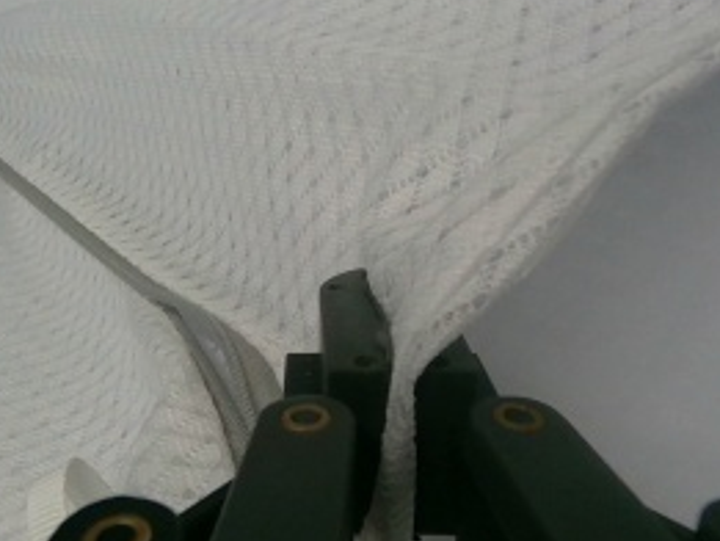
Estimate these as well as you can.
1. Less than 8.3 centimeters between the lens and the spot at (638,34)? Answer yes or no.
No.
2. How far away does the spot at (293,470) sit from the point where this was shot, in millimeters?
62 millimeters.
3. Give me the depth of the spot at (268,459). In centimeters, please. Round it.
6 centimeters.
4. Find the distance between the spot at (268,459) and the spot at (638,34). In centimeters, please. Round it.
10 centimeters.
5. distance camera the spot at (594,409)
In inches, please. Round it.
5 inches.
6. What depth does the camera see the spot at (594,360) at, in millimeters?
124 millimeters.
